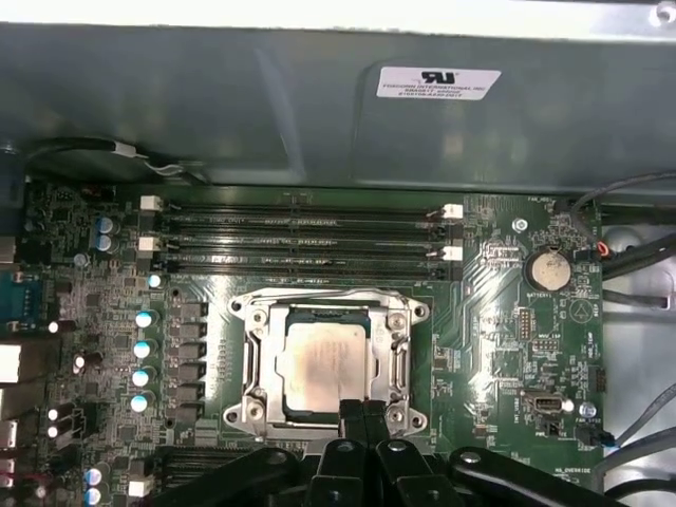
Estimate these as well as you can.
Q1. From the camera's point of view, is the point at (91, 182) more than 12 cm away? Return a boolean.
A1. true

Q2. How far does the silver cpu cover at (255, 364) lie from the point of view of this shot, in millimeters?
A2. 209 mm

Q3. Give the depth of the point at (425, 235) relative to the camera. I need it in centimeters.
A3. 21.5 cm

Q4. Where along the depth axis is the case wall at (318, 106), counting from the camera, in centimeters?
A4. 12.8 cm

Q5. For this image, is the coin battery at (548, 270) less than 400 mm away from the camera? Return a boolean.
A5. true

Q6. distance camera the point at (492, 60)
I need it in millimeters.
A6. 97 mm

